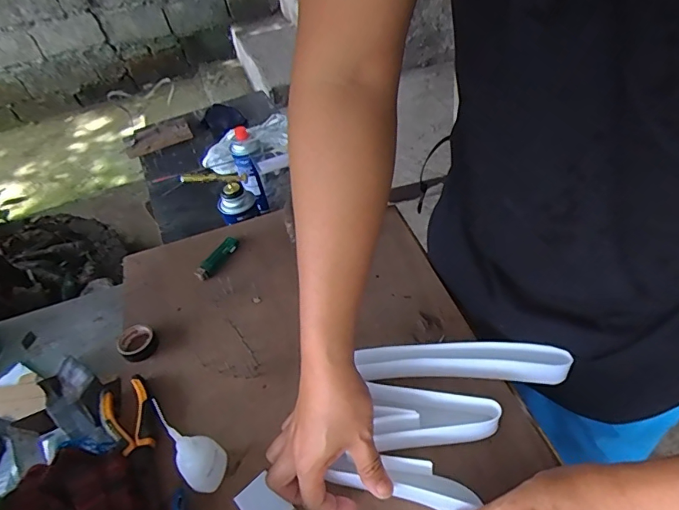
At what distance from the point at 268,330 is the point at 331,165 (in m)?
0.301

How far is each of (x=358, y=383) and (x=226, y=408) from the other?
21.6cm

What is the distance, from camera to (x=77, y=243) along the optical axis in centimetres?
176.0

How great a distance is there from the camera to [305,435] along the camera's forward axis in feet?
1.309

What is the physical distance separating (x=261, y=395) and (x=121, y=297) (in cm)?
28.7

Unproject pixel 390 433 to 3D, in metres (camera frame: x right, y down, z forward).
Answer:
(0.051, 0.177, 0.453)

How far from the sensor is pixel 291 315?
1.962 feet

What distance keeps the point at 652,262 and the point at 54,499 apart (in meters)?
0.540

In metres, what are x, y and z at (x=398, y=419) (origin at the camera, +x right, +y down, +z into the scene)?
(0.060, 0.165, 0.457)

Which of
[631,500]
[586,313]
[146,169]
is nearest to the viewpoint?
[631,500]

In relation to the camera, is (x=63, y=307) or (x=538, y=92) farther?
(x=63, y=307)

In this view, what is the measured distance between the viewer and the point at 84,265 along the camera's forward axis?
1.659 metres

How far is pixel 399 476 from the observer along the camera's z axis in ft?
1.438

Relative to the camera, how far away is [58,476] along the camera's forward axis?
0.456m

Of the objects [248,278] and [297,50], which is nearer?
[297,50]

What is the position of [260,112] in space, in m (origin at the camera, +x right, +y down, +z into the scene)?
(-0.230, -0.423, 1.371)

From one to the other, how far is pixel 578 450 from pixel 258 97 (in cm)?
130.1

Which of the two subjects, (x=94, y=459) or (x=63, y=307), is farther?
(x=63, y=307)

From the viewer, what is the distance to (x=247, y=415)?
52.6 centimetres

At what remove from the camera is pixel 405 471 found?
0.439 m

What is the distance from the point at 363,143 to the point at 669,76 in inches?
8.20

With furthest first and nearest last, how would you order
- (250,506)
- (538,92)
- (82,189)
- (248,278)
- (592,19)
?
(82,189) > (248,278) > (250,506) > (538,92) > (592,19)

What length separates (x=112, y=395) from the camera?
547 millimetres
